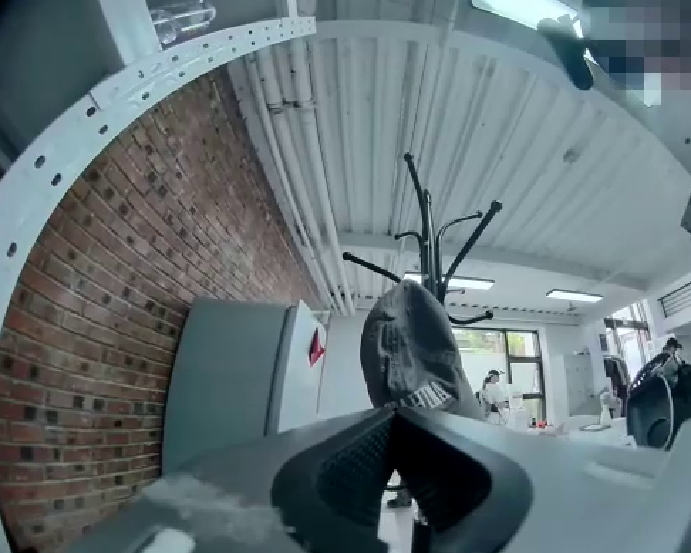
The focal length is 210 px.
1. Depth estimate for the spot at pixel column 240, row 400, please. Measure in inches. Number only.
27.3
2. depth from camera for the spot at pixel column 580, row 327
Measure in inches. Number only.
119.5
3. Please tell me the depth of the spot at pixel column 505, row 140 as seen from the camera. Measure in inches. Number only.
47.7
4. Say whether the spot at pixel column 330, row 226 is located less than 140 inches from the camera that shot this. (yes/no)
yes
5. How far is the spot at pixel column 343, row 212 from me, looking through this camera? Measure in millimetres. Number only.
2307
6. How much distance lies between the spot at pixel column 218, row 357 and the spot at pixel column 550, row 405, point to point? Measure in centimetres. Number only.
533.6
